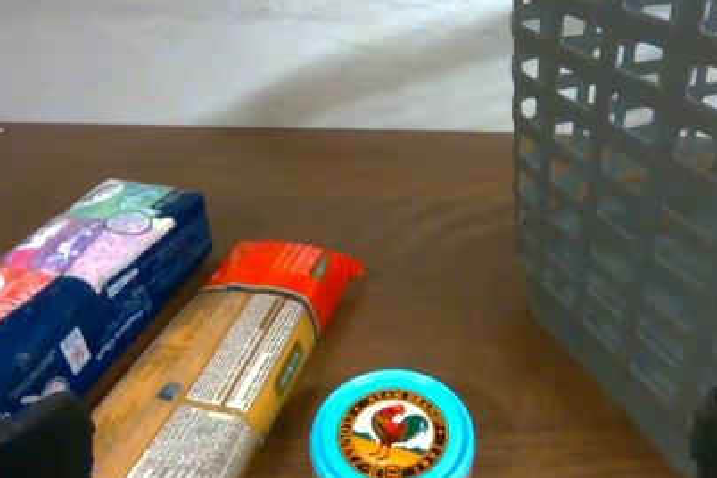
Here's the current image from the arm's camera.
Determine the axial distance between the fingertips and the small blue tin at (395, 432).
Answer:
11.8 cm more.
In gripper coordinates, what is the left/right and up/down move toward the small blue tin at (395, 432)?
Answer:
Shift 0.8 cm to the left and 12.6 cm down.
